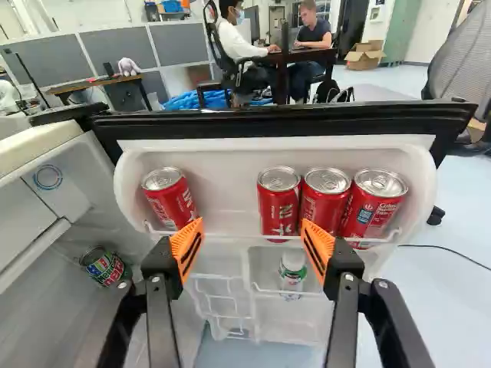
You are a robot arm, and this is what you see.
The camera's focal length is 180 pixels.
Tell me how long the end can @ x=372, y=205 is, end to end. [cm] 8.6 cm
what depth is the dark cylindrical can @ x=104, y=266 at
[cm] 40.1 cm
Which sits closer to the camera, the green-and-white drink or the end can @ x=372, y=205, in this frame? the end can
